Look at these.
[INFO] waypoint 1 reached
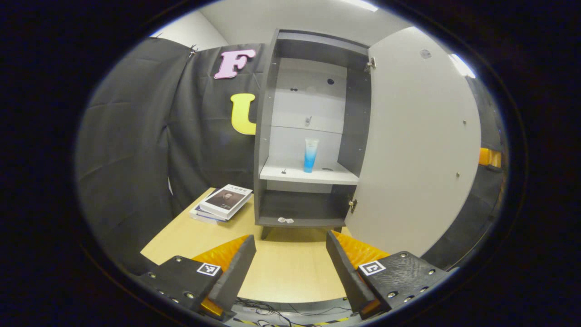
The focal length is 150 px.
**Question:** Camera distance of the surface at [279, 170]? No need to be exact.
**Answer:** Approx. 51 centimeters

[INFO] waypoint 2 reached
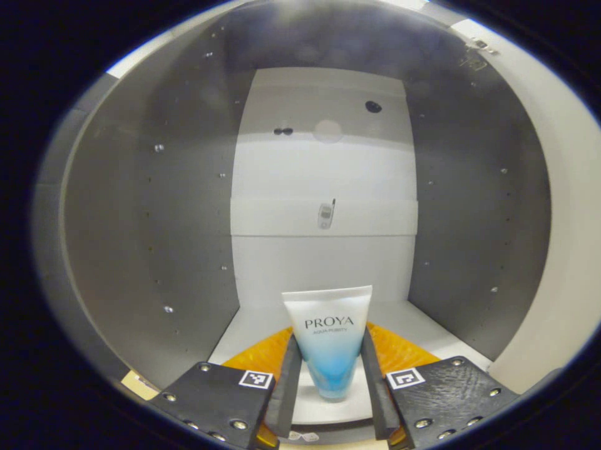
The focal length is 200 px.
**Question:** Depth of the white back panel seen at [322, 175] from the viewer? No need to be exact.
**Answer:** Approx. 35 centimeters

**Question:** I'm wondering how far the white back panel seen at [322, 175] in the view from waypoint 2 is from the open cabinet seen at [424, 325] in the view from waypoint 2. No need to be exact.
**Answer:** Approx. 36 centimeters

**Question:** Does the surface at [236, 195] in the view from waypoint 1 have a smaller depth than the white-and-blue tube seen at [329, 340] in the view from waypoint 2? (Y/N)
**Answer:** N

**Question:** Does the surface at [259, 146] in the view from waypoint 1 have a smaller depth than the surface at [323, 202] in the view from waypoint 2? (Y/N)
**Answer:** N

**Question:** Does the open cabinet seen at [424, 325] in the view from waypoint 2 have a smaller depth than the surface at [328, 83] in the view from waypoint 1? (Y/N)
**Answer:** Y

